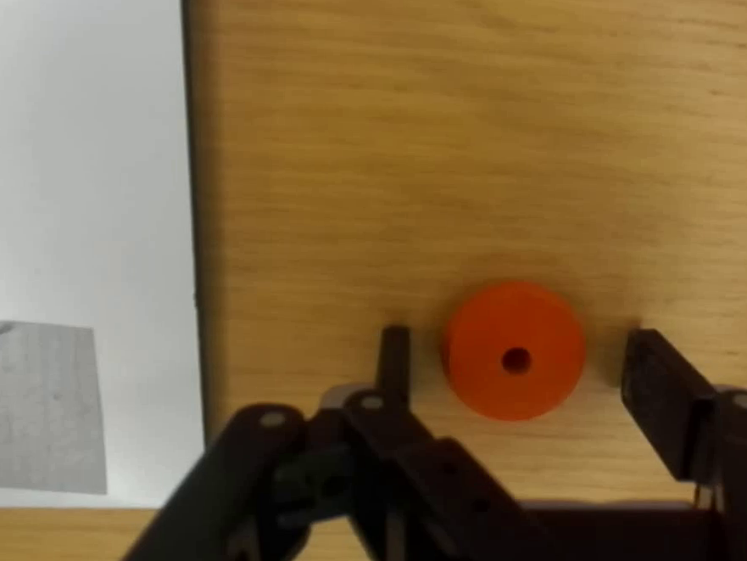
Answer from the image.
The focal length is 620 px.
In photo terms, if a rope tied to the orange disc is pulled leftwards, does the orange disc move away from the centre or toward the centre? Toward the centre.
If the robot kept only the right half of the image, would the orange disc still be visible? Yes.
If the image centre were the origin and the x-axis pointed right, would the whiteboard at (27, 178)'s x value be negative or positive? Negative.
